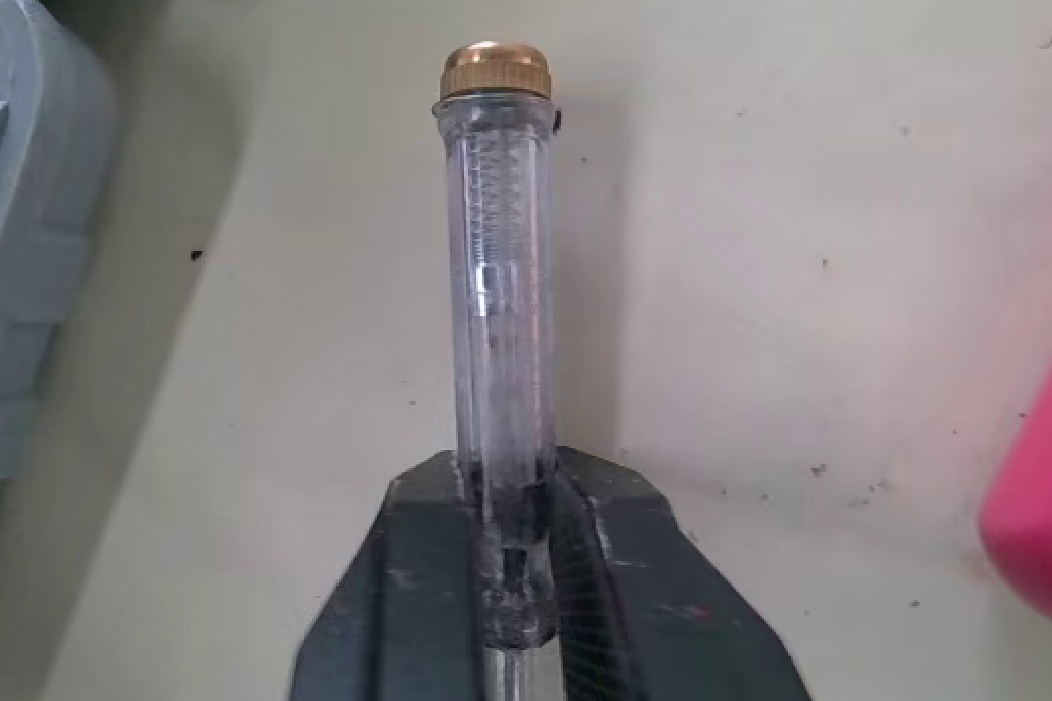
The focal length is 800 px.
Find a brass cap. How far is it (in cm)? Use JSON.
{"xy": [517, 67], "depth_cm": 8.9}
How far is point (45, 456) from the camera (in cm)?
12.4
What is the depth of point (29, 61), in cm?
9.5
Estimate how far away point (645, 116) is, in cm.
9.8
